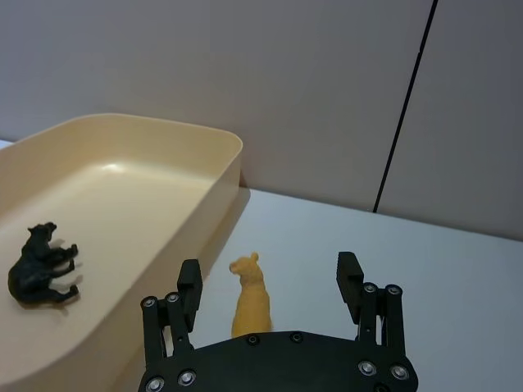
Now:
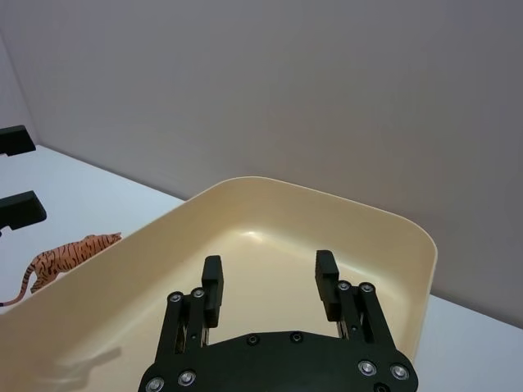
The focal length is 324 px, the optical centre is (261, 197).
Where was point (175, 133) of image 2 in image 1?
[23, 82]
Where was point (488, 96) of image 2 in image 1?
[253, 27]
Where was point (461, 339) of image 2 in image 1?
[270, 211]
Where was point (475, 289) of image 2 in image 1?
[281, 178]
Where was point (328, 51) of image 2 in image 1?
out of view
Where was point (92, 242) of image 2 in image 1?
out of view
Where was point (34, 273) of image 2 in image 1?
out of view
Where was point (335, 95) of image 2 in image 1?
[155, 33]
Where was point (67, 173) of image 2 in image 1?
out of view
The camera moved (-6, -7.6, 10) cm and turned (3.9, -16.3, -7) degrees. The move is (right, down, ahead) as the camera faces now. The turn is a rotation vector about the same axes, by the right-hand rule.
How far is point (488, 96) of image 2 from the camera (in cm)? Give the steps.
Match in image 1: (253, 27)
Lens distortion: small
Corrected for the turn = (253, 27) rotated by (-3.9, 16.3, 7) degrees = (366, 54)
Shift in x = 366 - 488 = -122 px
Pixels from centre = 366 - 261 = 105 px
Depth = (focal length * move right - pixels from centre * move ahead) / shift = (324 * (-6) - 105 * 10) / (-122) = (-1944 - 1050) / (-122) = -2994 / (-122) = 24.5 cm
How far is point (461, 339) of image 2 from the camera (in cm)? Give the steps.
Match in image 1: (270, 211)
Lens distortion: small
Corrected for the turn = (270, 211) rotated by (-3.9, 16.3, 7) degrees = (362, 241)
Shift in x = 362 - 461 = -99 px
Pixels from centre = 362 - 261 = 101 px
Depth = (focal length * move right - pixels from centre * move ahead) / shift = (324 * (-6) - 101 * 10) / (-99) = (-1944 - 1010) / (-99) = -2954 / (-99) = 29.8 cm
